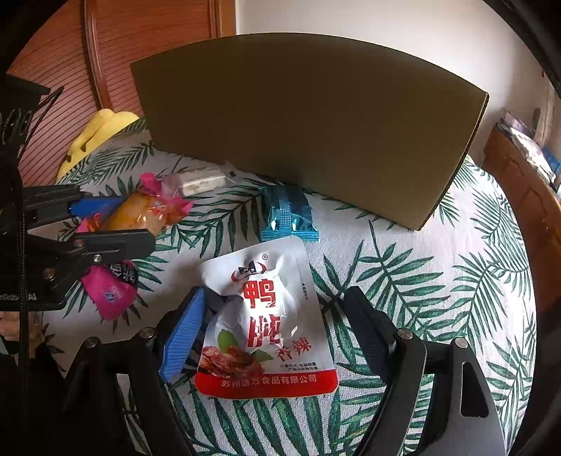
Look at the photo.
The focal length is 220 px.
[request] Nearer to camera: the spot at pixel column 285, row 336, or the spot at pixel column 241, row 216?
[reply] the spot at pixel column 285, row 336
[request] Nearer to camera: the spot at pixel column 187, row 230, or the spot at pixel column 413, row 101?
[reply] the spot at pixel column 413, row 101
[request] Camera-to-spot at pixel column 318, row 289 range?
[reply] 122 millimeters
